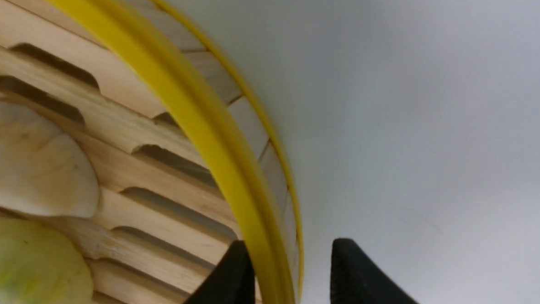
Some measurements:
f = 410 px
> Say the depth of the steamer at (x=195, y=110).
From the viewpoint of this photo, the steamer at (x=195, y=110) is 0.089 m away.
> How far off is the spot at pixel (x=474, y=98) from whoever took this picture?
From where the picture was taken, the spot at pixel (x=474, y=98) is about 0.148 m away.
> Report the depth value at the spot at pixel (x=132, y=153).
The spot at pixel (x=132, y=153) has a depth from the camera of 0.136 m.
> For this image, determine the depth of the spot at pixel (x=475, y=8).
From where the picture was taken, the spot at pixel (x=475, y=8) is about 0.141 m away.
